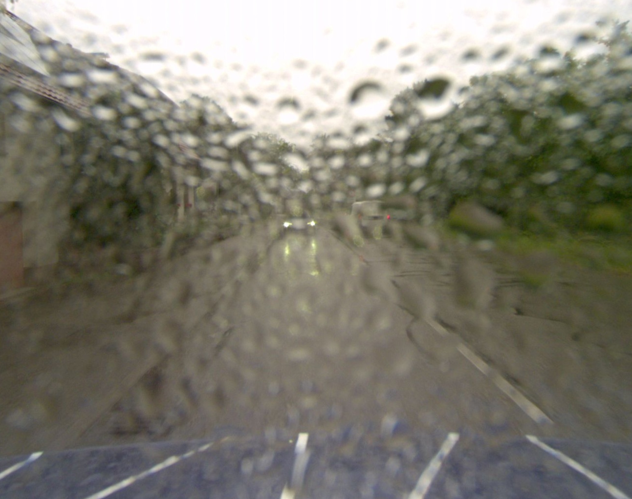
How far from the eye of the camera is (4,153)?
8.52 metres

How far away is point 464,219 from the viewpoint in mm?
20178

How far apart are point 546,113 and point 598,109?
3.22 m

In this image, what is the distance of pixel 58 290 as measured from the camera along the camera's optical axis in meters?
9.95

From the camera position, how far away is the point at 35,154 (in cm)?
955

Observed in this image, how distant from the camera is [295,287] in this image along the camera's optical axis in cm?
943

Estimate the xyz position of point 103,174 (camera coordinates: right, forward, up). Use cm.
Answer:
(-501, 1023, 178)

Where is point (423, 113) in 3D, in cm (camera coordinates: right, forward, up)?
(972, 3978, 1249)

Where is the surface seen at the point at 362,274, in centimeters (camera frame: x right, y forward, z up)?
(110, 1074, -56)

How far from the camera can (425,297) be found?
314 inches

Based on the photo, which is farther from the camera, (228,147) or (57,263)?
(228,147)

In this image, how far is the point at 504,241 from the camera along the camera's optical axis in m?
14.5

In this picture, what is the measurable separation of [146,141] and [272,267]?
4.72 m

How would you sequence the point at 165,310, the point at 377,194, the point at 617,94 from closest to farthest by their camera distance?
the point at 165,310, the point at 617,94, the point at 377,194

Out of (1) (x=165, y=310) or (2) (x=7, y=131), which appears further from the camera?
(2) (x=7, y=131)

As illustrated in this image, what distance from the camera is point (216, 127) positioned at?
48.0 meters

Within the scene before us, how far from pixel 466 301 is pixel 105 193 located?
8196mm

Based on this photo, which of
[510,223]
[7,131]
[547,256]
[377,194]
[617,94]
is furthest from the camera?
[377,194]

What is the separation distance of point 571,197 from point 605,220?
1.99 metres

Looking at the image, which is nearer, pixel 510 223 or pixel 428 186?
pixel 510 223

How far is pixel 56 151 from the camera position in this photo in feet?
34.0

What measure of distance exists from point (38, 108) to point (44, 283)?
3922mm

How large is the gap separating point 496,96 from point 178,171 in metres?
14.6
